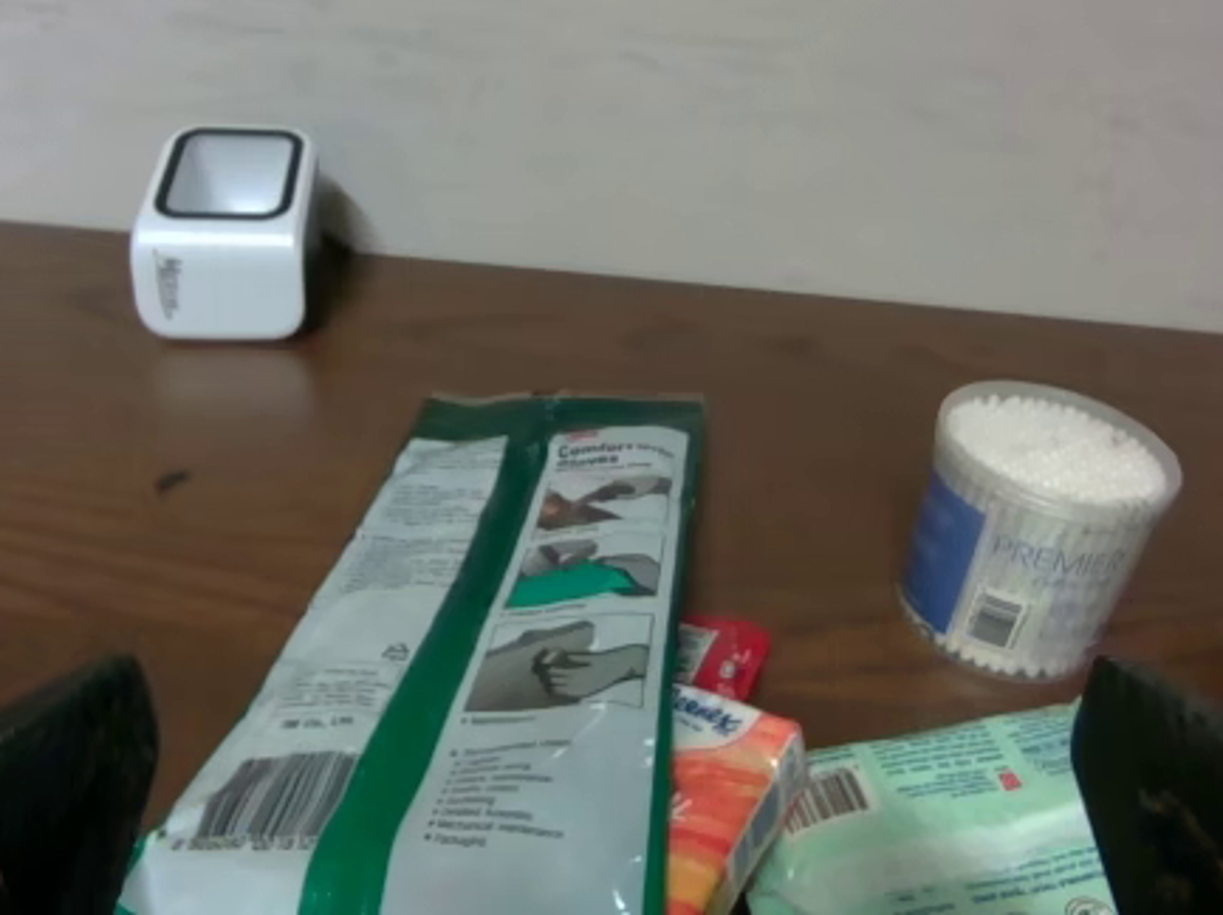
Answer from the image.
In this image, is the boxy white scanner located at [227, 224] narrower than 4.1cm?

No

